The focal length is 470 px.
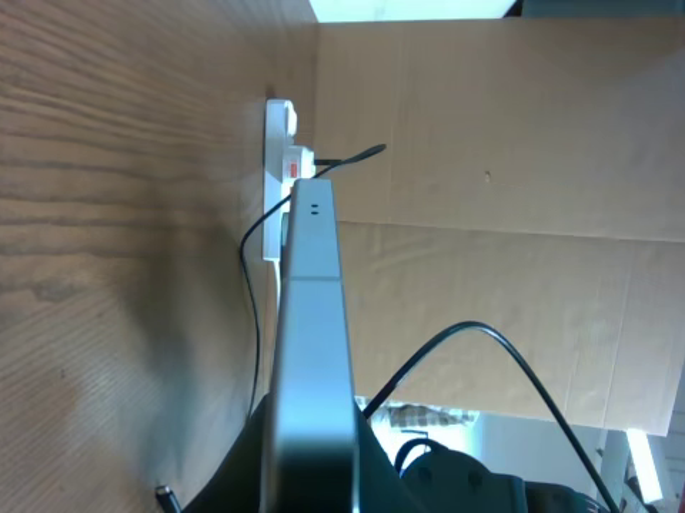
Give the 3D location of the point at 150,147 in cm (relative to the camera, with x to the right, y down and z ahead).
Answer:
(-12.2, -7.0, 28.5)

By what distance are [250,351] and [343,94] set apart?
636mm

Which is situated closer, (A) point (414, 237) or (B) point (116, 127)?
(B) point (116, 127)

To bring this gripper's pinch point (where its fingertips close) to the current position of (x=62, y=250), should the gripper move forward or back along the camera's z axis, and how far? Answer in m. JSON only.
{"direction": "forward", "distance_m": 0.112}

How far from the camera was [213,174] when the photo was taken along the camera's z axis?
0.404m

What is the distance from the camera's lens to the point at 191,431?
39.6 cm

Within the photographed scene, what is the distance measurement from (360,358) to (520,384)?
1.173ft

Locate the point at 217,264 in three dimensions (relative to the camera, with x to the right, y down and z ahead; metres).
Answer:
(-0.120, 0.007, 0.435)

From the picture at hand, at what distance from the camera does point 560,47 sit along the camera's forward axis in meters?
0.933

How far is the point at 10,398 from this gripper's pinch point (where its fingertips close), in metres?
0.157

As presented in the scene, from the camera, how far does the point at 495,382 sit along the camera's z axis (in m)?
1.070

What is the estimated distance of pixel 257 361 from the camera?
0.618 metres

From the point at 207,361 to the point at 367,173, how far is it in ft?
2.246

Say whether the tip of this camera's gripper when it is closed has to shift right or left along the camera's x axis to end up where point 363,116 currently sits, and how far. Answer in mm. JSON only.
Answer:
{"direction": "right", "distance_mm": 51}

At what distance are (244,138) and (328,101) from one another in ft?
1.830

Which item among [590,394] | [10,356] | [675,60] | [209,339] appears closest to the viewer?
[10,356]

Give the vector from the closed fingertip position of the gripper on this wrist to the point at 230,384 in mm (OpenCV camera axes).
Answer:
(-115, 107, 408)

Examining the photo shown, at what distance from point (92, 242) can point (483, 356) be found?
38.19 inches

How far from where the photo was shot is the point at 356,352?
1100 mm

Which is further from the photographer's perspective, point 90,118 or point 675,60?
point 675,60

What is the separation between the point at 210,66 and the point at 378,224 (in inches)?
27.37

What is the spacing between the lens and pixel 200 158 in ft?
1.216

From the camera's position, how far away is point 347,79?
0.994m

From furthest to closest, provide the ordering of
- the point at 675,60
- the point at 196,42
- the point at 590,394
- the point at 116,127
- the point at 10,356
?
the point at 590,394
the point at 675,60
the point at 196,42
the point at 116,127
the point at 10,356

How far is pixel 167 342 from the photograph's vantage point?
33.2 centimetres

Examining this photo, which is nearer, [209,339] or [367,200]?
[209,339]

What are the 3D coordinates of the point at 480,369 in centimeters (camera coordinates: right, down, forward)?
(30.6, 25.5, 106.8)
